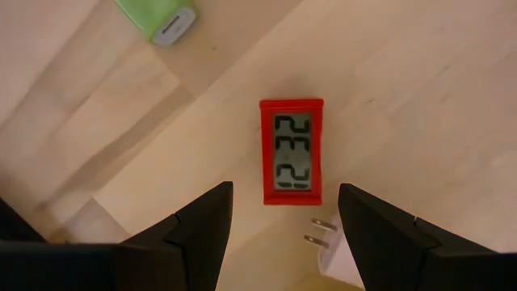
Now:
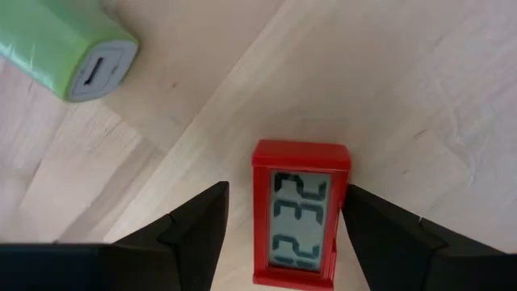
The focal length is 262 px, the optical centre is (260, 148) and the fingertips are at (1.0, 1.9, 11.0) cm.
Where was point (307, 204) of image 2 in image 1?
[297, 137]
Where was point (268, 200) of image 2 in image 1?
[271, 136]
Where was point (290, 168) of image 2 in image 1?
[285, 108]
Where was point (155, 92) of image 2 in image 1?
[199, 51]
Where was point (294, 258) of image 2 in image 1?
[292, 182]
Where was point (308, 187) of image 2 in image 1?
[298, 124]
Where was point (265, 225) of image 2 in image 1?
[270, 157]
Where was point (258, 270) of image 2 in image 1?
[267, 194]
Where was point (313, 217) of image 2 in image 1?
[302, 147]
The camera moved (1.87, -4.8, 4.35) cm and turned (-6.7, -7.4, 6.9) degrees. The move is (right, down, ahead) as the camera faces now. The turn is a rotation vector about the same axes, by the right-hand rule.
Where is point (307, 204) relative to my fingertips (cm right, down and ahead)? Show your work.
Same point in image 1: (297, 137)
Lens distortion: small
Corrected for the turn = (297, 137) rotated by (6.7, 7.4, -6.9) degrees = (329, 99)
Shift in y = 99 - 204 = -105 px
Pixels from centre = 99 - 148 = -49 px
Depth = (focal length * move down - pixels from centre * move ahead) / shift = (262 * (-4.8) - (-49) * 4.35) / (-105) = (-1257.6 - (-213.15)) / (-105) = -1044.45 / (-105) = 9.9 cm
Right of the camera = (x - centre x) * depth / focal length = (307 - 260) * 9.9 / 262 = 1.8 cm
Down from the camera = (y - centre y) * depth / focal length = (204 - 148) * 9.9 / 262 = 2.1 cm
Offset = (right, down, depth) - fingertips = (1.8, 2.1, 9.9) - (1.0, 1.9, 11.0) = (0.8, 0.2, -1.1) cm
Between the fingers? yes
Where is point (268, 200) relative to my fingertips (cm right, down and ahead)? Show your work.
Same point in image 1: (271, 136)
Lens distortion: small
Corrected for the turn = (271, 136) rotated by (6.7, 7.4, -6.9) degrees = (302, 101)
Shift in y = 101 - 200 = -99 px
Pixels from centre = 101 - 148 = -47 px
Depth = (focal length * move down - pixels from centre * move ahead) / shift = (262 * (-4.8) - (-47) * 4.35) / (-99) = (-1257.6 - (-204.45)) / (-99) = -1053.15 / (-99) = 10.6 cm
Right of the camera = (x - centre x) * depth / focal length = (268 - 260) * 10.6 / 262 = 0.3 cm
Down from the camera = (y - centre y) * depth / focal length = (200 - 148) * 10.6 / 262 = 2.1 cm
Offset = (right, down, depth) - fingertips = (0.3, 2.1, 10.6) - (1.0, 1.9, 11.0) = (-0.7, 0.2, -0.4) cm
Between the fingers? yes
